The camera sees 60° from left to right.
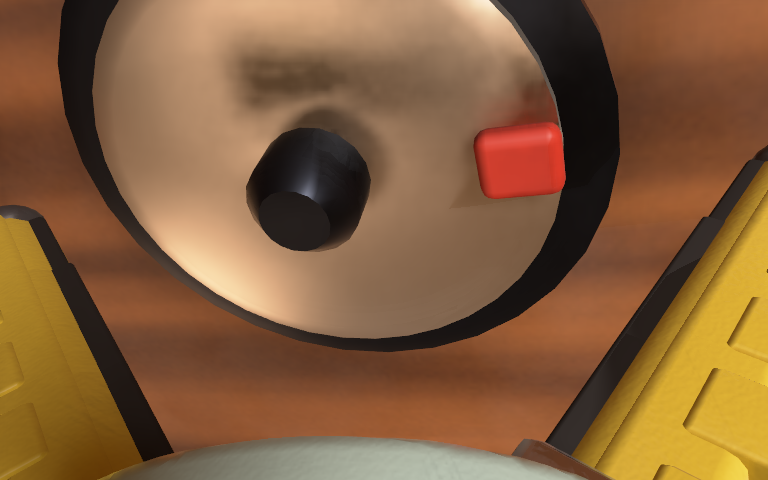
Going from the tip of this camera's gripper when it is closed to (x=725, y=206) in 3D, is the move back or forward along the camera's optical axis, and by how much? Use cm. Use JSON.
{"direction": "back", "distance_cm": 2.5}

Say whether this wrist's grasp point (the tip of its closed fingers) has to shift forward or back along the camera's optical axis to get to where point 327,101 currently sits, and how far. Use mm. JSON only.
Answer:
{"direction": "forward", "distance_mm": 26}

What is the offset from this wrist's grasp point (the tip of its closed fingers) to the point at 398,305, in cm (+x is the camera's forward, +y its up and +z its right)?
(5.9, -1.6, 0.3)

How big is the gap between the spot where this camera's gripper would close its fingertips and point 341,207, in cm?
2.7

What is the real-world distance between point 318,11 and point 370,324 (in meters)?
0.09

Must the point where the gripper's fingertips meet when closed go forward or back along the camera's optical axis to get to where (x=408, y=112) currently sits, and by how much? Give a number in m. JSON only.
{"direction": "forward", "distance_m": 0.024}

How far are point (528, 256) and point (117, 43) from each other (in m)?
0.10

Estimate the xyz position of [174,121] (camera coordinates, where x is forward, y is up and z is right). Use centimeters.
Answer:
(15.5, 2.7, -4.8)

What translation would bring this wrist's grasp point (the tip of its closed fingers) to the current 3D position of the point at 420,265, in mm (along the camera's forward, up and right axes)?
(49, -5, 9)

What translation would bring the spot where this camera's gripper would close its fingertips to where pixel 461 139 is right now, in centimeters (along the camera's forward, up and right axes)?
(2.5, 2.3, 1.6)

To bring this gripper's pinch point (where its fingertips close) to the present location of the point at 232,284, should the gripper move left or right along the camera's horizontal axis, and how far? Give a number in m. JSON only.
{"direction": "left", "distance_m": 0.042}

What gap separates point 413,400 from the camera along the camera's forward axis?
25.8 cm

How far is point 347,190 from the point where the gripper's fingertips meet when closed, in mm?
28

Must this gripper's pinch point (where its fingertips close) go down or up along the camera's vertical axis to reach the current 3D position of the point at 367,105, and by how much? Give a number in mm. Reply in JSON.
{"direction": "up", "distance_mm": 30}

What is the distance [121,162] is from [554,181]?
4.09 inches

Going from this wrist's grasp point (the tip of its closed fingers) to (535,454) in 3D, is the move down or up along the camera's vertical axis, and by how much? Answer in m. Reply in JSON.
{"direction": "down", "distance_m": 0.018}

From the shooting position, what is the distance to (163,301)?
0.822 feet

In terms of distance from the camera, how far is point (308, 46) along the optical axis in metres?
0.14

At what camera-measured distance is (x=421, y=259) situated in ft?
0.55

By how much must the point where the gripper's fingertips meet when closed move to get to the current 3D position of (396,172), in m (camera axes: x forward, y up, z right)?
(0.034, 0.016, 0.002)
